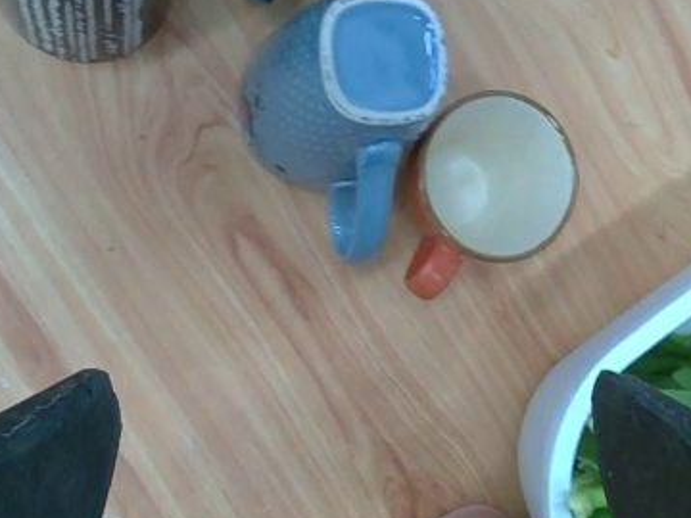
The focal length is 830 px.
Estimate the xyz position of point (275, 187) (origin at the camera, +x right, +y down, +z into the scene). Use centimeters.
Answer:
(-2.9, -2.9, 34.4)

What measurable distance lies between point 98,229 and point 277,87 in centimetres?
9.5

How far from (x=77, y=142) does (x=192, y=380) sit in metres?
0.10

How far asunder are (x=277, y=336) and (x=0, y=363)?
0.11 m

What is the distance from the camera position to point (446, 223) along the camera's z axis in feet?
1.00

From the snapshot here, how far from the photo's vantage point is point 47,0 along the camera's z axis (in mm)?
269

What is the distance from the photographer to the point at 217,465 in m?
0.33

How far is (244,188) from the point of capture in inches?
13.39

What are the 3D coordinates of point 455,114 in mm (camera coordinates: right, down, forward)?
(41, -53, 307)

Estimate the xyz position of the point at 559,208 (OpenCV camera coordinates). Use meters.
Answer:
(0.083, -0.019, 0.317)

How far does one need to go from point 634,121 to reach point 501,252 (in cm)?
12.8

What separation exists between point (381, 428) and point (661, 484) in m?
0.25

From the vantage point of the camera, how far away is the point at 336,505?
1.138 feet

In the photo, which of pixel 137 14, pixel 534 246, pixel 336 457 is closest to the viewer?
pixel 137 14

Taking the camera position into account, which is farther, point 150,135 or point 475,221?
point 150,135

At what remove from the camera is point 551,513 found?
0.29m

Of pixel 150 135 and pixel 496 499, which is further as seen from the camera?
pixel 496 499

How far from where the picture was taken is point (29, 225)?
31.8 cm

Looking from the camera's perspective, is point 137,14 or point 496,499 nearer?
point 137,14

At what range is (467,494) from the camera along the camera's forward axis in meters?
0.36

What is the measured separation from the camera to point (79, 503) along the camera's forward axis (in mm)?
127

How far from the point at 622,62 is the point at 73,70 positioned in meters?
0.25

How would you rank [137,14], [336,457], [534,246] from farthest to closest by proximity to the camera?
[336,457] → [534,246] → [137,14]
